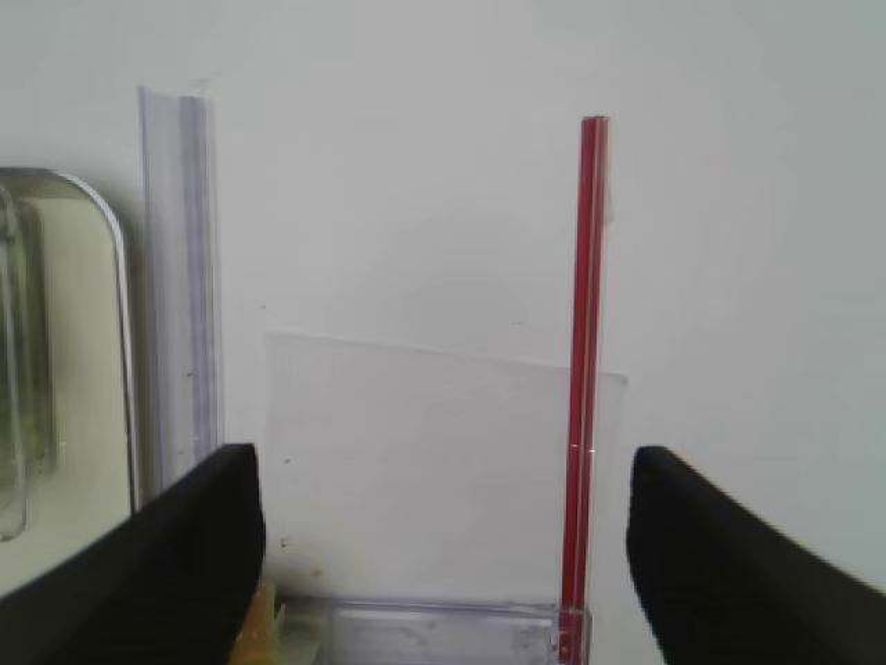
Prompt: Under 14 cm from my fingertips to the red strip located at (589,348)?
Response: no

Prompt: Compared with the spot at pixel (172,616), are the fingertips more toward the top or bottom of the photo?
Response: top

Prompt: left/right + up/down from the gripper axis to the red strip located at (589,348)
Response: right by 6.2 cm; down by 4.7 cm

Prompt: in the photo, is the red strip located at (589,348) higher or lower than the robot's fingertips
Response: higher

